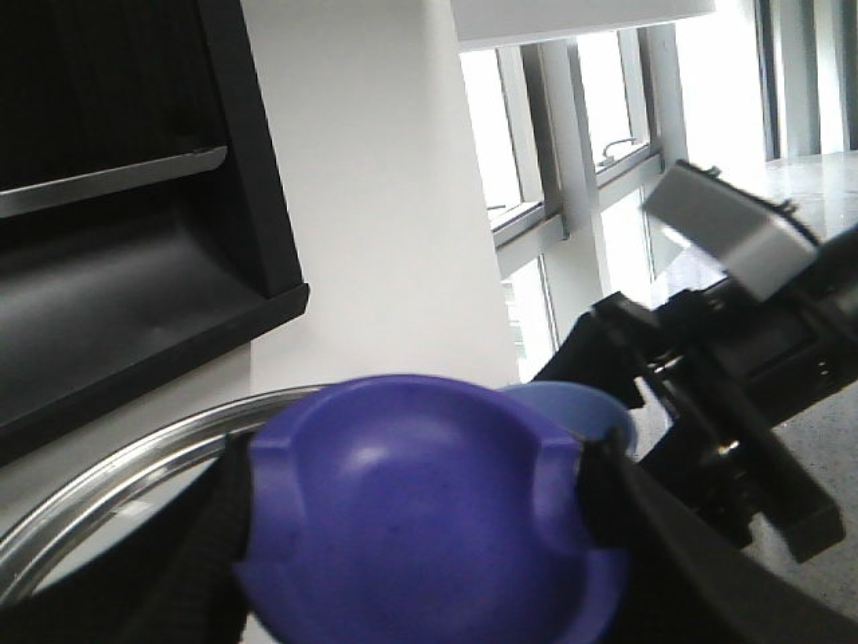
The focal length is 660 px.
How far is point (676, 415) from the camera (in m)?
0.270
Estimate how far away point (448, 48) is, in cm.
71.1
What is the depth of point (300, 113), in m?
0.547
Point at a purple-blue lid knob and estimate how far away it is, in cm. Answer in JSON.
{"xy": [416, 519], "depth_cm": 11.1}
